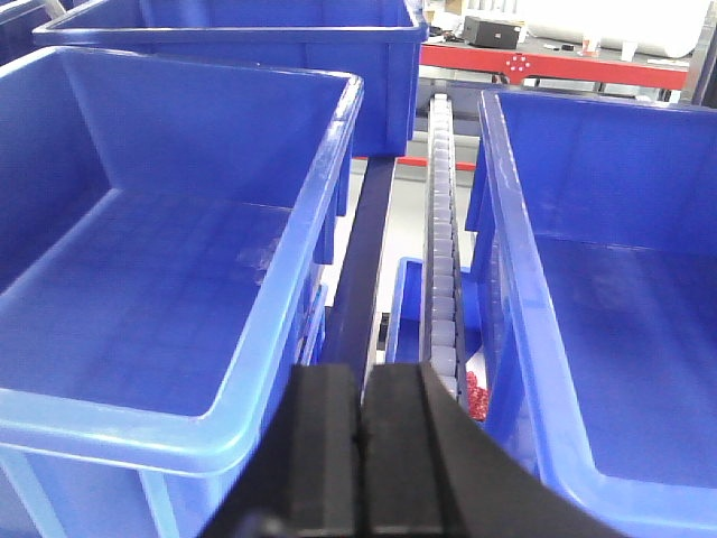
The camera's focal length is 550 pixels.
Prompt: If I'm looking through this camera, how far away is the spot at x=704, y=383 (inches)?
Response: 19.0

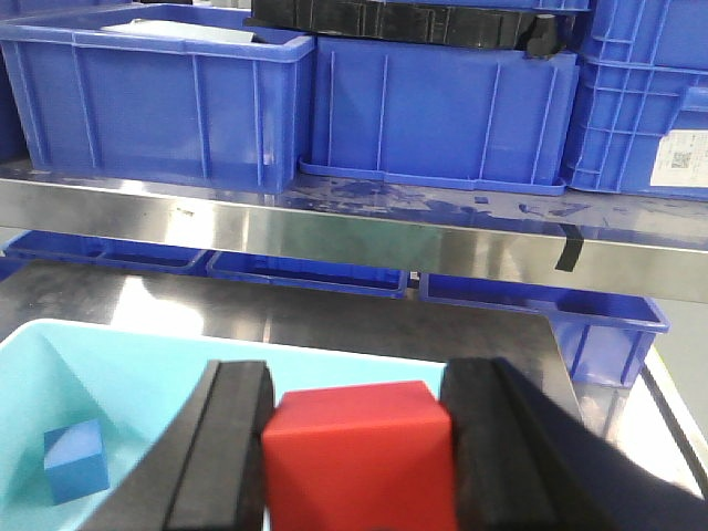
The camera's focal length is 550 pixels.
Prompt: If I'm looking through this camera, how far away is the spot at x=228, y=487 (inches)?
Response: 3.0

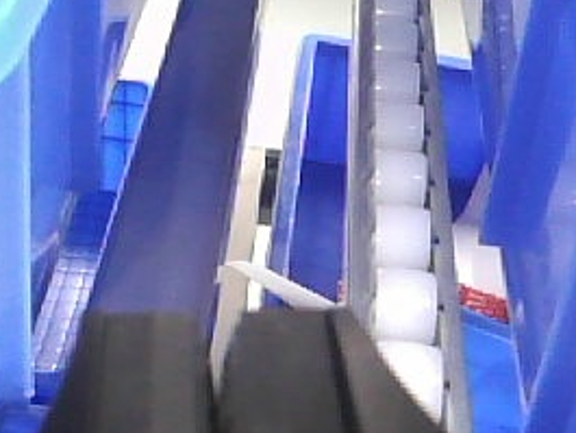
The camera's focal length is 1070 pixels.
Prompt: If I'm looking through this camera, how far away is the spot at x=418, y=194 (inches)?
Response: 17.7

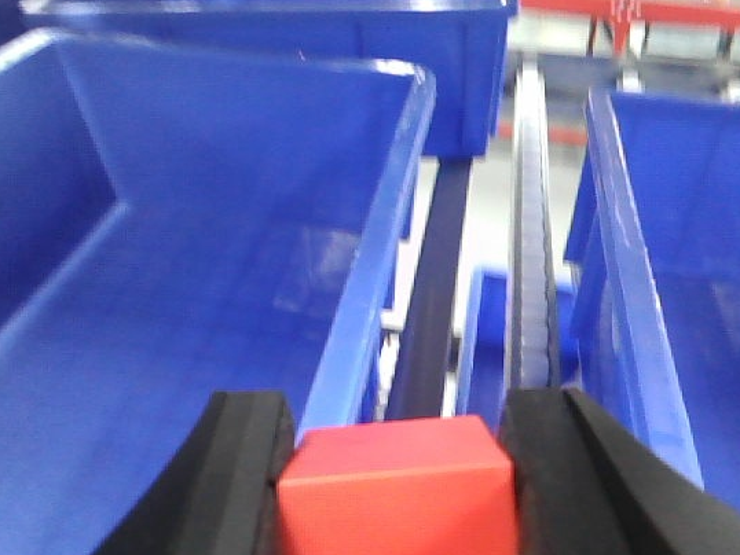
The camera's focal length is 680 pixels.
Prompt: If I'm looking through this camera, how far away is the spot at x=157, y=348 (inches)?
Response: 20.9

